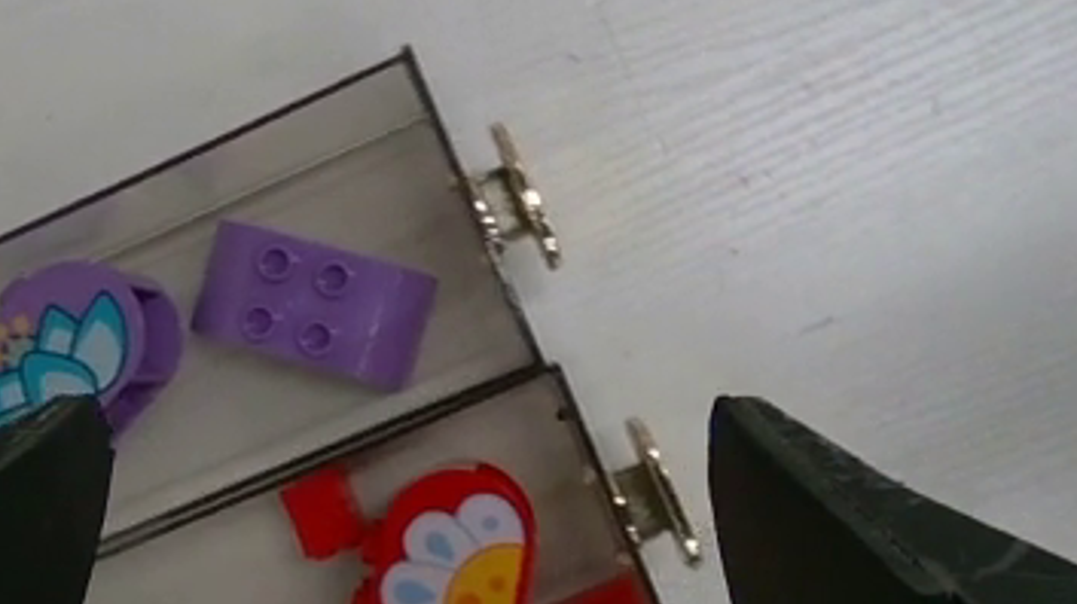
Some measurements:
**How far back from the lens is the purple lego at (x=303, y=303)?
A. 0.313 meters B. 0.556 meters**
A.

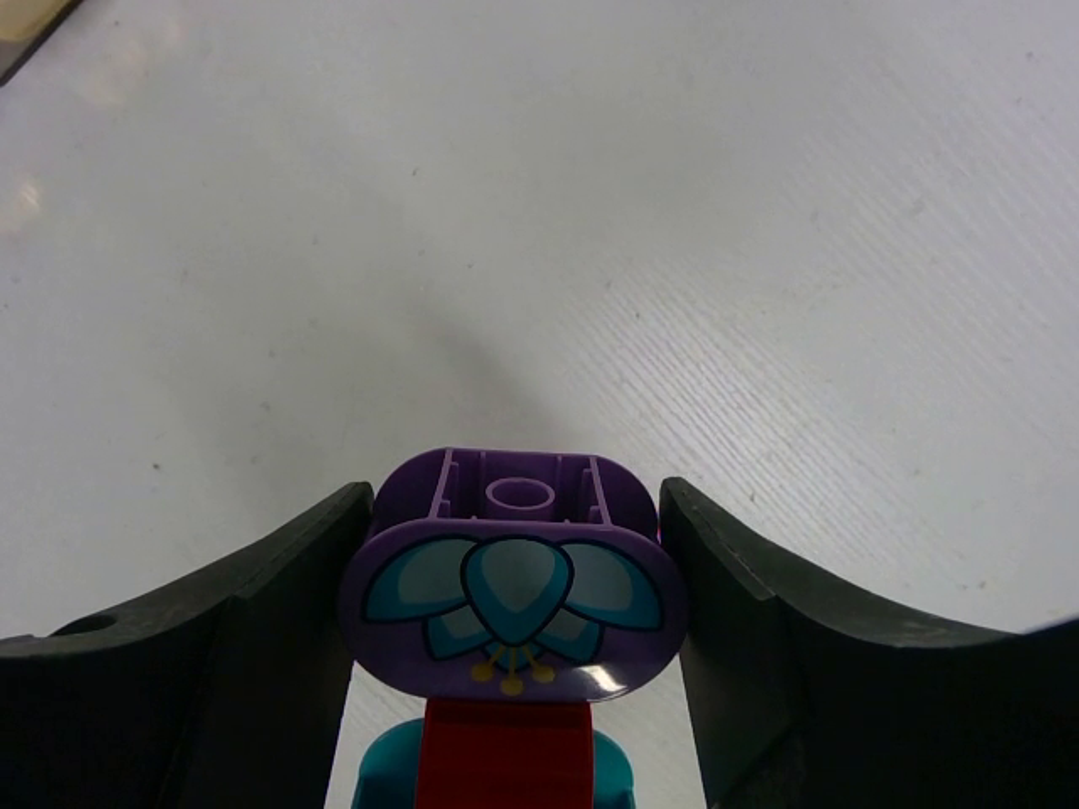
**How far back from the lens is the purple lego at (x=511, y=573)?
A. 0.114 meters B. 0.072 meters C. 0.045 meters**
A.

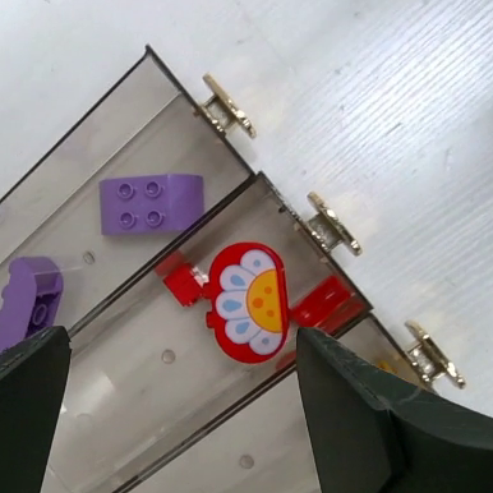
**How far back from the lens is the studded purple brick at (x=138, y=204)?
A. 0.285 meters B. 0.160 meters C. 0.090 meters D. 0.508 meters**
A.

